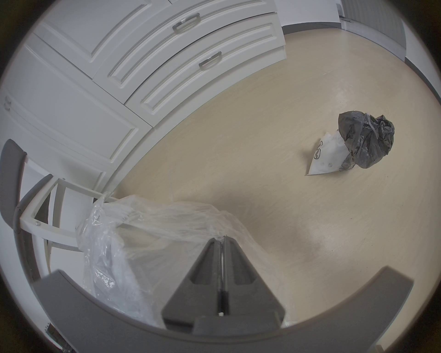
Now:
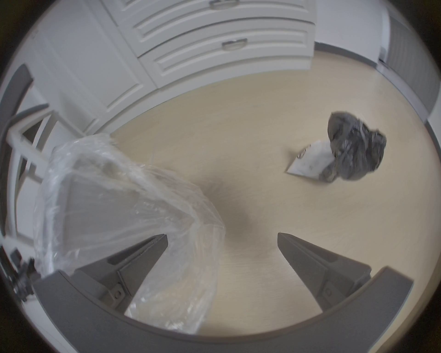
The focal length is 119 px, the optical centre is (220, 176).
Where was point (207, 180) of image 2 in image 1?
[237, 206]
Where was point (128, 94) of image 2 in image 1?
[126, 141]
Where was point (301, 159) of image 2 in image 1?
[319, 159]
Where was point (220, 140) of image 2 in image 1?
[234, 162]
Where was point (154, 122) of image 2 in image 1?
[161, 160]
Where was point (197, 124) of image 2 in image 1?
[206, 152]
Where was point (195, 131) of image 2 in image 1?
[206, 160]
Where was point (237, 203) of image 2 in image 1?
[273, 219]
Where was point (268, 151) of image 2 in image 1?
[284, 159]
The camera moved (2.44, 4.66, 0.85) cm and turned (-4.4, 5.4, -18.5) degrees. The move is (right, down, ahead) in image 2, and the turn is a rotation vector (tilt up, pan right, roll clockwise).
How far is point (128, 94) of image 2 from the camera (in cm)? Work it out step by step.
Match in image 1: (126, 141)
Lens distortion: too large to triangulate
Depth by eye ≈ 43.4 cm
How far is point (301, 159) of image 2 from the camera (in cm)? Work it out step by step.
Match in image 1: (319, 159)
Lens distortion: too large to triangulate
Depth by eye ≈ 20.9 cm
